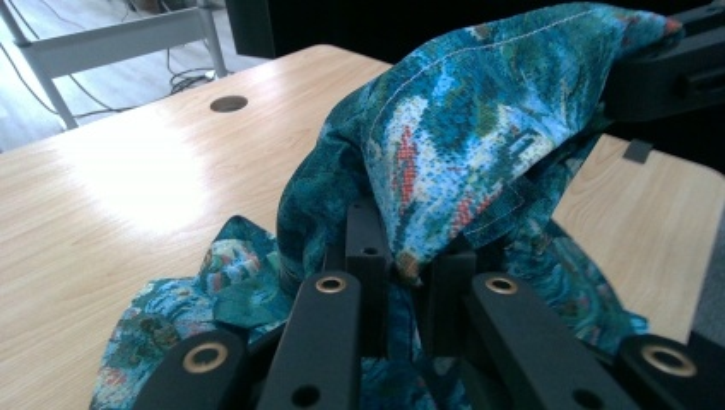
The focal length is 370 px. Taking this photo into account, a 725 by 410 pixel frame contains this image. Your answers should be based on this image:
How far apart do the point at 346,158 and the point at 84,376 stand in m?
0.228

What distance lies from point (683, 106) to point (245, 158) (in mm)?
365

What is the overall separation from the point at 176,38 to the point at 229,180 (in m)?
1.754

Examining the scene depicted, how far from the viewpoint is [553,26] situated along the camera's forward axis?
0.094 meters

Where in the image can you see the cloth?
[195, 289]

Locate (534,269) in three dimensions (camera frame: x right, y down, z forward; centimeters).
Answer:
(6.1, 2.3, 13.1)

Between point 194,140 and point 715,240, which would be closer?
point 715,240

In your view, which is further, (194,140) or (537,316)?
(194,140)

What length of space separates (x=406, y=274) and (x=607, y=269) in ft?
0.882

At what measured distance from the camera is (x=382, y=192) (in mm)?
88

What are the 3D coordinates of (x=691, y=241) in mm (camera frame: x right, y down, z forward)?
(268, 30, 299)

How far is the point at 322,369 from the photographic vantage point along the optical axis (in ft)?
0.173

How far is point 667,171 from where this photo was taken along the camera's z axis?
14.61 inches

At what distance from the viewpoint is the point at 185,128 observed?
446 mm

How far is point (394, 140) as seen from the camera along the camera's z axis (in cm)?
8.5

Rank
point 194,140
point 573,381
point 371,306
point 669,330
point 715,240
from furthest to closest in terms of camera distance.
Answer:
point 194,140 > point 715,240 > point 669,330 > point 371,306 > point 573,381

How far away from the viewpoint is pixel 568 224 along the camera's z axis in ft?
1.039

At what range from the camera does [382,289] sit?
8.0 centimetres
